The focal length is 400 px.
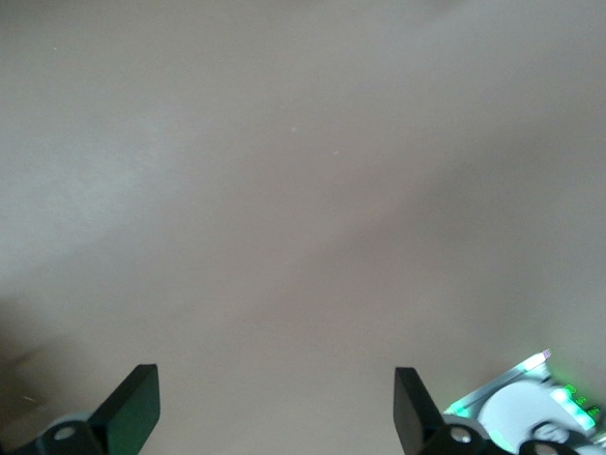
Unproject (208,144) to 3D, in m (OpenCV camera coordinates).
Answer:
(-0.130, -0.114, 0.554)

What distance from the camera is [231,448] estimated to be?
0.639 m

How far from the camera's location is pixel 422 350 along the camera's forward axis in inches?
25.39

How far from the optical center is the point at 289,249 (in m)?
0.592

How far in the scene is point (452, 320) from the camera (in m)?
0.641

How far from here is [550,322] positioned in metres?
0.662

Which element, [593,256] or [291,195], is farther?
[593,256]

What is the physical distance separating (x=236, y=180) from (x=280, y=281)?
0.161 metres

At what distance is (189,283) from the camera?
58.4 cm

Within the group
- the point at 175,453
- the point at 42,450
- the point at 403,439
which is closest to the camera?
the point at 42,450

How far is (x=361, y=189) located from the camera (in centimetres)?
58.7

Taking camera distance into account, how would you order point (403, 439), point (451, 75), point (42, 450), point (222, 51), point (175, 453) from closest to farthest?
point (42, 450), point (403, 439), point (222, 51), point (451, 75), point (175, 453)

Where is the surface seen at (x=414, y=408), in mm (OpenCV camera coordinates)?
(33, 54, 117)

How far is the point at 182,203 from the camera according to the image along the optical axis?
1.849 ft

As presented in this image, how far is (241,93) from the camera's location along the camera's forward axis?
0.547 meters

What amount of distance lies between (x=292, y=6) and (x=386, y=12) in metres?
0.130

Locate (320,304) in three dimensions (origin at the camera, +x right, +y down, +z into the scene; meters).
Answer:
(0.027, 0.117, 0.612)

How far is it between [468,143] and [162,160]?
443 mm

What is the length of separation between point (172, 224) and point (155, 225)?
2.3 cm

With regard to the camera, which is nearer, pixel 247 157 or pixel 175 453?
pixel 247 157

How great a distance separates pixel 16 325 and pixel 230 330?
30.1 cm

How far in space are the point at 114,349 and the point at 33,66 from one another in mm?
399

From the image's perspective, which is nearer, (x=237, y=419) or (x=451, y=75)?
(x=451, y=75)
